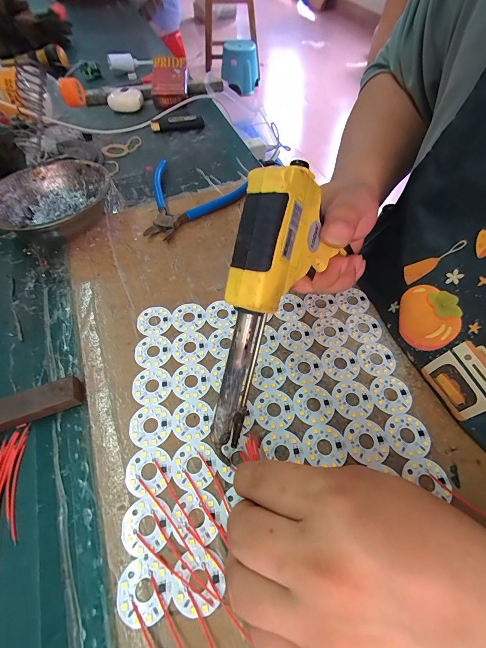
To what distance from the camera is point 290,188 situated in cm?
15.9

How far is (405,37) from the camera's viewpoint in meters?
0.277

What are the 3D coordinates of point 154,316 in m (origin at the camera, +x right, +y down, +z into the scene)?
(-0.081, -0.007, 0.270)

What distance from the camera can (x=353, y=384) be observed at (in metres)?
0.235

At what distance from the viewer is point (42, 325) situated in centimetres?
27.0

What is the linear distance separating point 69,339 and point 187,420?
0.135m

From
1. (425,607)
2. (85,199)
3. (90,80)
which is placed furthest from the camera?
(90,80)

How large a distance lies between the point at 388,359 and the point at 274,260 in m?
0.148

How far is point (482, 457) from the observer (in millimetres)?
207

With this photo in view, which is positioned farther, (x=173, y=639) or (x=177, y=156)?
(x=177, y=156)

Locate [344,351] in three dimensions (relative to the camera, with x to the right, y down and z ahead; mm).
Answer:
(86, 23, 250)

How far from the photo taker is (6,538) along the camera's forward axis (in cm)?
18.6

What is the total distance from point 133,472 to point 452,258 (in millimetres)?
271

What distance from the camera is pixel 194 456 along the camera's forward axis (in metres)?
0.207

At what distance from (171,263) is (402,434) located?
254mm

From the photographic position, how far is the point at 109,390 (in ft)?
0.764

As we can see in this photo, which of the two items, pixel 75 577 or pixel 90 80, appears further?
pixel 90 80

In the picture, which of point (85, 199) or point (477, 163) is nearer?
point (477, 163)

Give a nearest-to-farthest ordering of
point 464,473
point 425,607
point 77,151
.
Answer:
1. point 425,607
2. point 464,473
3. point 77,151

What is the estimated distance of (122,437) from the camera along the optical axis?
214 mm

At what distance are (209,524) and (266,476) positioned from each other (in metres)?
0.070

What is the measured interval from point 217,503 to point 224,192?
342 mm

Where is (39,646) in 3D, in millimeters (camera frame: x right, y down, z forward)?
(-111, 176, 161)
